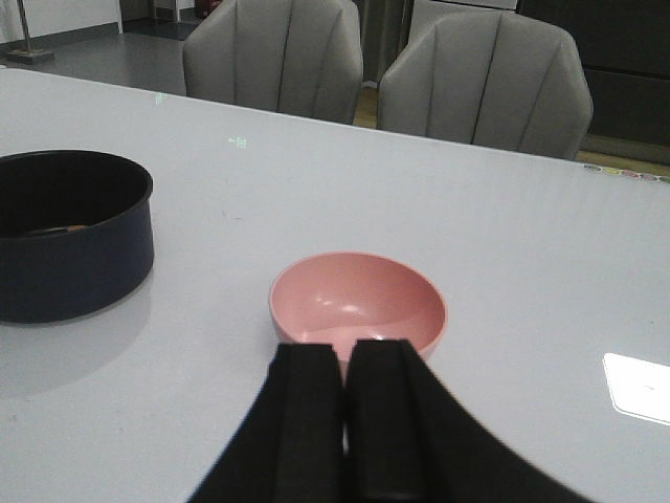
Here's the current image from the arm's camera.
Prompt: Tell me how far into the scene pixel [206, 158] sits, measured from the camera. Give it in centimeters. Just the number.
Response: 73.6

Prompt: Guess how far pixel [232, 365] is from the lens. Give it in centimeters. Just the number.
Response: 39.8

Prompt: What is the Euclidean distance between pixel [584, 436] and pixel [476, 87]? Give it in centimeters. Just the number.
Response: 101.4

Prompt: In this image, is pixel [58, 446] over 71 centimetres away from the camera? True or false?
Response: false

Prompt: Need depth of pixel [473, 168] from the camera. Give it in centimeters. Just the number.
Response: 78.7

